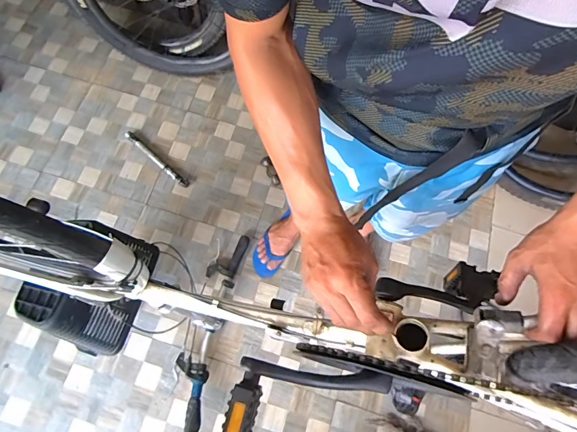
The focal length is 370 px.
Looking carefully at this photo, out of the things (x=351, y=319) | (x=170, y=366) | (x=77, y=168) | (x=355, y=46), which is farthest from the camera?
(x=77, y=168)

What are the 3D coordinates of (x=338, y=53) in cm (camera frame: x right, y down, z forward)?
(4.6, -15.2, 34.1)

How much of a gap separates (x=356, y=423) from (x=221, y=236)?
702mm

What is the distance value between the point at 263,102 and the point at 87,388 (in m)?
1.133

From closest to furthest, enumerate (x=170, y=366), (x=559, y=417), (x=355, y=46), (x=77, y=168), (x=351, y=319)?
(x=355, y=46) → (x=351, y=319) → (x=559, y=417) → (x=170, y=366) → (x=77, y=168)

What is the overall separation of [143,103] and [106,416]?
3.472 ft

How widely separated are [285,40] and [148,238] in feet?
3.348

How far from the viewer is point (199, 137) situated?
4.532ft

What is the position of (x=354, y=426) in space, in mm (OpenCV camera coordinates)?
(193, 617, 1163)

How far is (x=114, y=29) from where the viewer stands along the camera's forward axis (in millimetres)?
1237

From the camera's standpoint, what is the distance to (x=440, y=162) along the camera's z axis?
16.82 inches

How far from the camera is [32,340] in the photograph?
1.153 m

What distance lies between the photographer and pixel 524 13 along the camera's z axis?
0.717ft

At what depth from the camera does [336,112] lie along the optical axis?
0.484 meters

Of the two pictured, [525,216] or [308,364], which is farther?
[525,216]

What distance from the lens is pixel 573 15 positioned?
7.96 inches

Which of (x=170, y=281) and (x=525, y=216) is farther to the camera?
(x=525, y=216)

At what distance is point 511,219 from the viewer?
1362mm

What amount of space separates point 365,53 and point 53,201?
1.291 m

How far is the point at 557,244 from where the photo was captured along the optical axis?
1.361ft

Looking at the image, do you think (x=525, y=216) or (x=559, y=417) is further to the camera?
(x=525, y=216)

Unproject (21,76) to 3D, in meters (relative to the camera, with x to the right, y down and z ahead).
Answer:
(-1.049, -0.549, 1.399)

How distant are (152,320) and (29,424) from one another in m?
0.431
